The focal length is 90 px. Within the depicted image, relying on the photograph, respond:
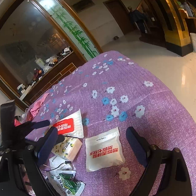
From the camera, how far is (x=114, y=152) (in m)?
0.136

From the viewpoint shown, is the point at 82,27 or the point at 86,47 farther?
the point at 86,47

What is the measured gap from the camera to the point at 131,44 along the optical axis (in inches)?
93.26

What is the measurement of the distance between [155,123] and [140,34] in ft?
12.885

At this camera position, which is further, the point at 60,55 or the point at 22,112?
the point at 22,112

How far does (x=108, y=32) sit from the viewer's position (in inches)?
133.33

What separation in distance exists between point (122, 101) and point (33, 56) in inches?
55.20

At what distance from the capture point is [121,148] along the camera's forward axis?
0.136m

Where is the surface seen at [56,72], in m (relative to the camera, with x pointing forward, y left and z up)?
(1.050, 0.518, 0.330)

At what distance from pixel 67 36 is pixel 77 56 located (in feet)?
0.907

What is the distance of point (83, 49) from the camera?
1.107 metres

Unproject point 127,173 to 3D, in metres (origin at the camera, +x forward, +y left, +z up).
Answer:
(0.103, -0.049, -0.117)

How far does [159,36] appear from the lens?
1.515m

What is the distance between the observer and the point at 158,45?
62.40 inches

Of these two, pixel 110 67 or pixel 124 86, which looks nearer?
pixel 124 86

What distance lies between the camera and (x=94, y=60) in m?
0.532

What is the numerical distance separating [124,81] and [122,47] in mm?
2792
